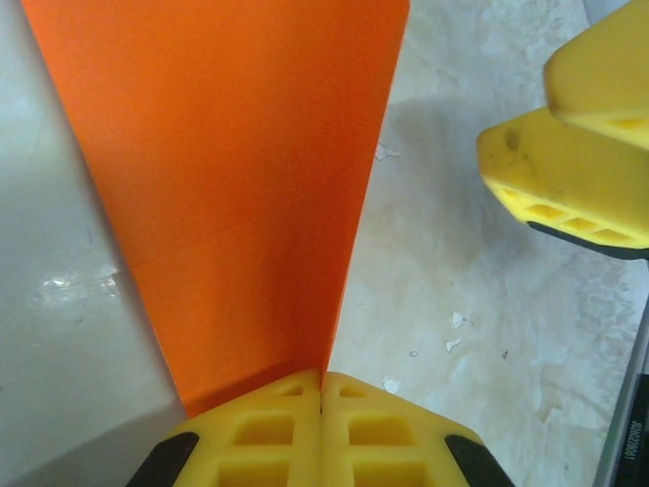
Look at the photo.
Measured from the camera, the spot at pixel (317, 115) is 11.5cm away.
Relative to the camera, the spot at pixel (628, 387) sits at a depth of 31.6cm.
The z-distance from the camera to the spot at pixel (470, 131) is 18.9cm.
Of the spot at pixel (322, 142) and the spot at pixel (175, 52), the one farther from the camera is the spot at pixel (322, 142).
